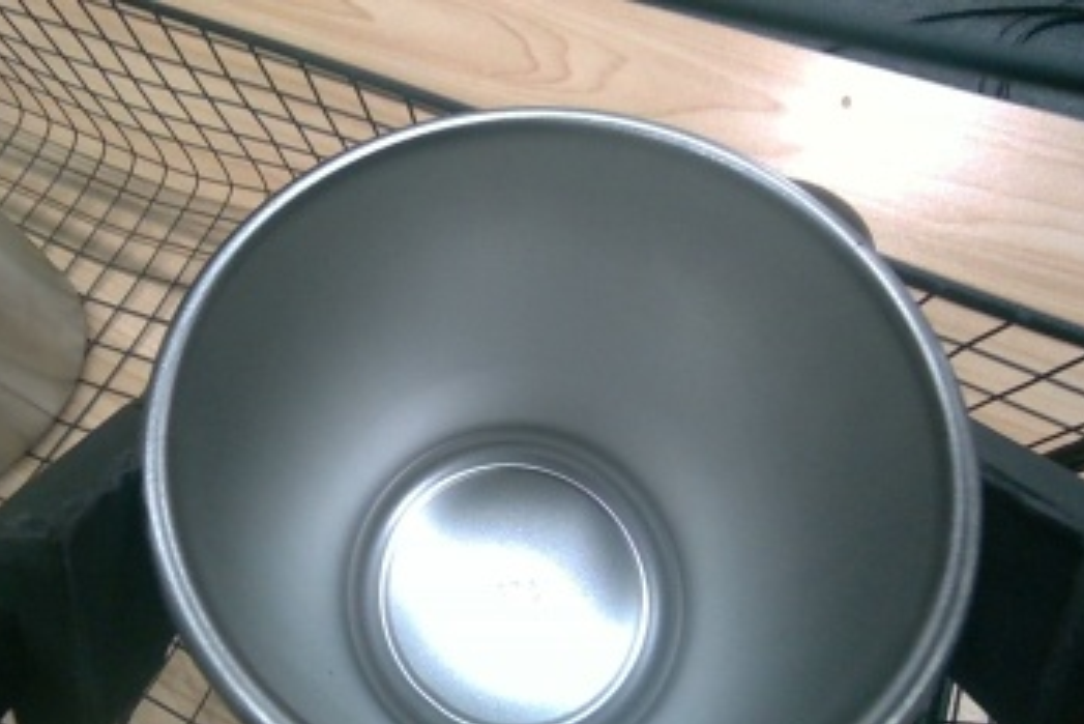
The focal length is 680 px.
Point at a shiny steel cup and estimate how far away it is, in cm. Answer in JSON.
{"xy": [563, 480], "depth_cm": 11.4}
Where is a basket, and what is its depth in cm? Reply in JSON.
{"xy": [128, 116], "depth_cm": 24.6}
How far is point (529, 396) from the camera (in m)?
0.11
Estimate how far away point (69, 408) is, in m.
0.20
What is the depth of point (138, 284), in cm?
21.3
